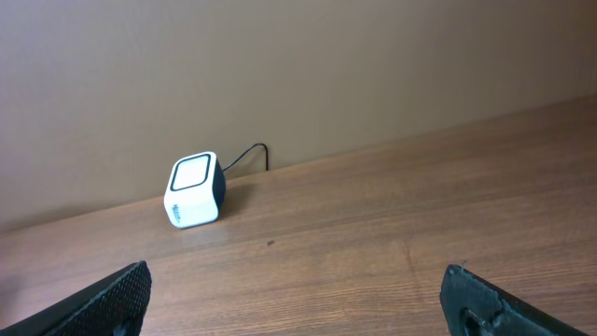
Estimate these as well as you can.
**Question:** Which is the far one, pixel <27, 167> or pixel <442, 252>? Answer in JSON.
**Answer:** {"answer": "pixel <27, 167>"}

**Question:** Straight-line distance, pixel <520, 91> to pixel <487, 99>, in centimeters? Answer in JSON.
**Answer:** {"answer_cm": 6.1}

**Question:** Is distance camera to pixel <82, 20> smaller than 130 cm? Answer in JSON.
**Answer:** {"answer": true}

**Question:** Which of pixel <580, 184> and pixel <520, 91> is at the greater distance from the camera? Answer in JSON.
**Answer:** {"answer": "pixel <520, 91>"}

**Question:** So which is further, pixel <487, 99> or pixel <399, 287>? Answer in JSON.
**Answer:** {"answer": "pixel <487, 99>"}

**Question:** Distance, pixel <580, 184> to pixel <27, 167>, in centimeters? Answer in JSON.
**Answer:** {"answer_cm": 100.7}

